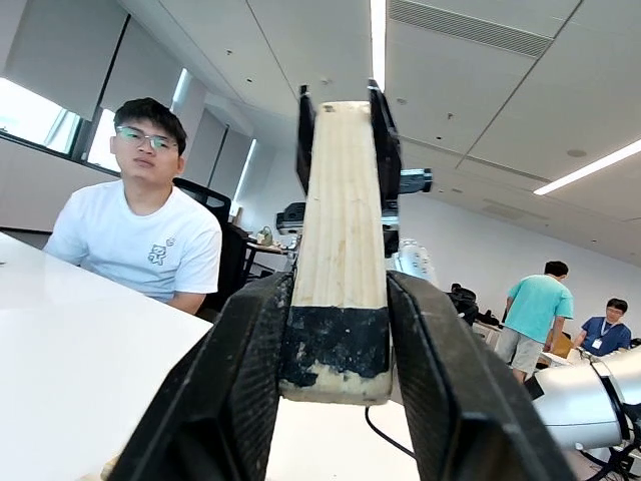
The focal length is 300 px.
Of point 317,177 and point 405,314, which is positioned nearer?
point 405,314

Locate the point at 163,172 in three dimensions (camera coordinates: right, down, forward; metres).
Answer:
(-0.483, -0.254, 0.878)

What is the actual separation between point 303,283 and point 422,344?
43 millimetres

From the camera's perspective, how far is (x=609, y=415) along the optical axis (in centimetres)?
24.5

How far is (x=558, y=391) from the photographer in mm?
259

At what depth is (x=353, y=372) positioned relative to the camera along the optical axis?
79 mm

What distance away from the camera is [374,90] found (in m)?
0.16

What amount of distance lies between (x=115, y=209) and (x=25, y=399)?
26.98 inches

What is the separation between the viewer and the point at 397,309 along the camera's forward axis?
8.0 centimetres

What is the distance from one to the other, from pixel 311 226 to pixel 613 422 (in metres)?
0.31

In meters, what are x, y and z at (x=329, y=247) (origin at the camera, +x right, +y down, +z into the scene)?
(-0.001, -0.005, 0.104)

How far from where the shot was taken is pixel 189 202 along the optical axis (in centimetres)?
94.7

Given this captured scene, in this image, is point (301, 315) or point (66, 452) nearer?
point (301, 315)

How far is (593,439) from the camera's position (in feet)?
0.81

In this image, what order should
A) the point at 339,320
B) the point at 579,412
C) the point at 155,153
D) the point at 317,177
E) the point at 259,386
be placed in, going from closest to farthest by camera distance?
the point at 259,386
the point at 339,320
the point at 317,177
the point at 579,412
the point at 155,153

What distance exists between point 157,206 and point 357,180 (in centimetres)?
94.4

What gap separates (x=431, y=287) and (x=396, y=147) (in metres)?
0.11

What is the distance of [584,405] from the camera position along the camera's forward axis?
0.25 meters

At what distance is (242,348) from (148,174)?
38.52 inches

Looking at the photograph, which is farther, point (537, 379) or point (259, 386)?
point (537, 379)

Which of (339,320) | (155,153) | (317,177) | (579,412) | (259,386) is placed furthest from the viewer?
(155,153)

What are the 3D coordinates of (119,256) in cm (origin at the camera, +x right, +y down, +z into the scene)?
(-61.8, -1.4, 89.0)

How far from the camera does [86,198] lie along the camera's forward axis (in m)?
0.90
